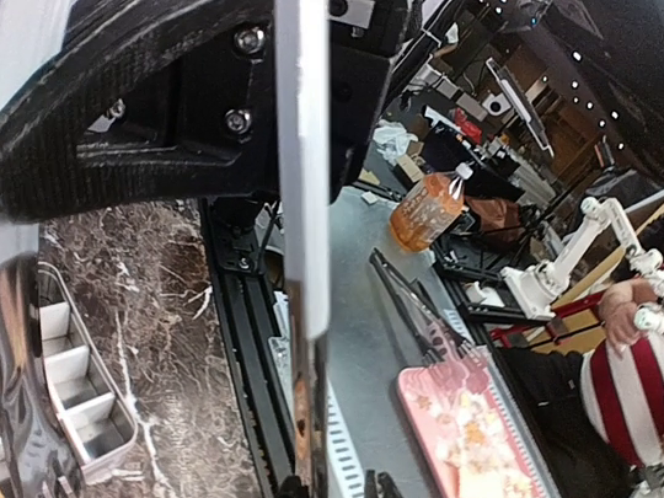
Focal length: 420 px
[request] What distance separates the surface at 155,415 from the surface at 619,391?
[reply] 92.4 cm.
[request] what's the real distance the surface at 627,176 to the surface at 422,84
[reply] 225.6 cm.
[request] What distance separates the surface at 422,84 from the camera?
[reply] 74.3 cm.
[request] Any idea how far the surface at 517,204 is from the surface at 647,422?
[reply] 339.9 cm.
